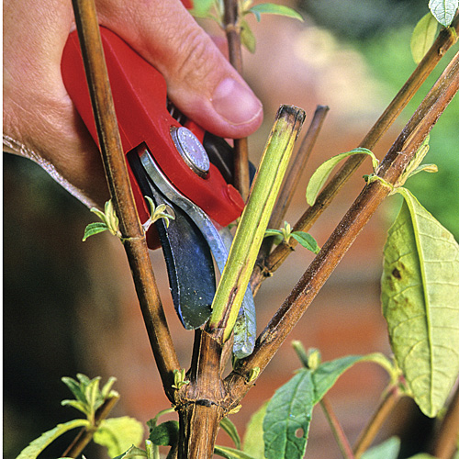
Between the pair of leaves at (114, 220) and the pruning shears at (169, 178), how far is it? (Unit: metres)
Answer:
Looks like 0.055 metres.
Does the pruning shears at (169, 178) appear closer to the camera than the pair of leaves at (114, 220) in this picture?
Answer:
No
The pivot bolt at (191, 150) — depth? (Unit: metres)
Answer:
Roughly 0.304 metres from the viewpoint.
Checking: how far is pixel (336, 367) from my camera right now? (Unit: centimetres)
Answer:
32.5 centimetres.
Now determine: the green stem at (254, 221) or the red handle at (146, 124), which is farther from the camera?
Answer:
My answer is the red handle.
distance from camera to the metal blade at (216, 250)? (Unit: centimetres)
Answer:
It's about 28.0 centimetres away.
